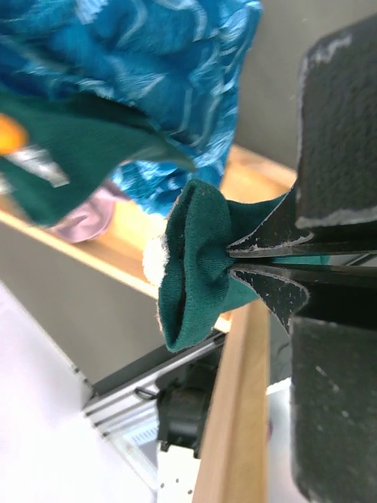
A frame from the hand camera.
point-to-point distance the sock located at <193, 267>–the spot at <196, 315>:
2.0 cm
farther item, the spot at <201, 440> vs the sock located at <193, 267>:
the spot at <201, 440>
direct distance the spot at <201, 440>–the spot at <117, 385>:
27.5 cm
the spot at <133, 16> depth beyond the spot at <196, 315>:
2.1 cm
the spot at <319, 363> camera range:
3.1 cm
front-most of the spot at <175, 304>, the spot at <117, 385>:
the spot at <175, 304>
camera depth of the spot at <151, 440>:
63.3 cm
